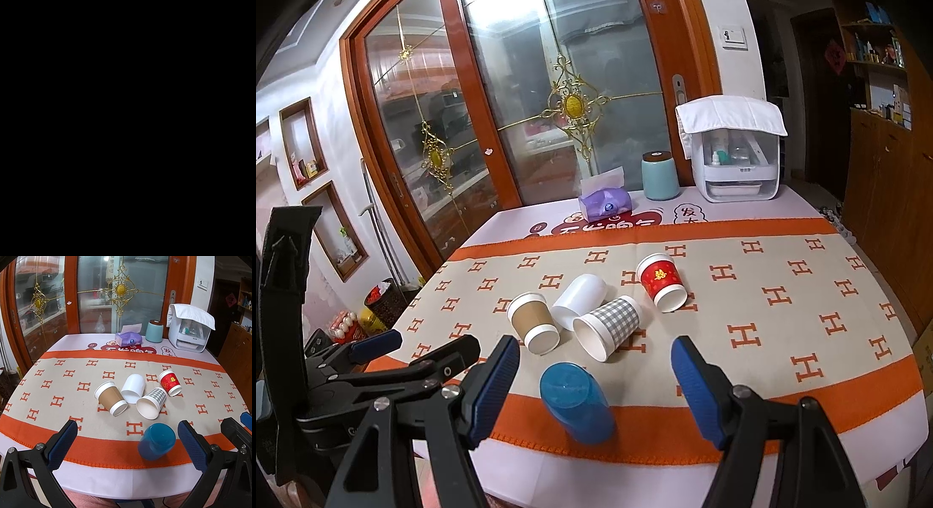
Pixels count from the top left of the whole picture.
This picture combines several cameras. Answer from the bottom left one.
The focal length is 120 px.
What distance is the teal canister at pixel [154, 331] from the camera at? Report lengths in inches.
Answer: 26.7 inches
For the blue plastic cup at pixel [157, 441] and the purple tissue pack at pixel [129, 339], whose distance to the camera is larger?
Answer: the purple tissue pack
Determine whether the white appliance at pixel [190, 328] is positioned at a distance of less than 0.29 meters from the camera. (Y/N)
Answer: N
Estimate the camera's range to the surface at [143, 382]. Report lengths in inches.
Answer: 15.4 inches
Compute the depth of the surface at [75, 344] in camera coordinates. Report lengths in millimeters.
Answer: 666 millimeters
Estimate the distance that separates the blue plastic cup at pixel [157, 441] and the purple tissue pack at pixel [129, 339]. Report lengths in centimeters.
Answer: 56.2 centimeters
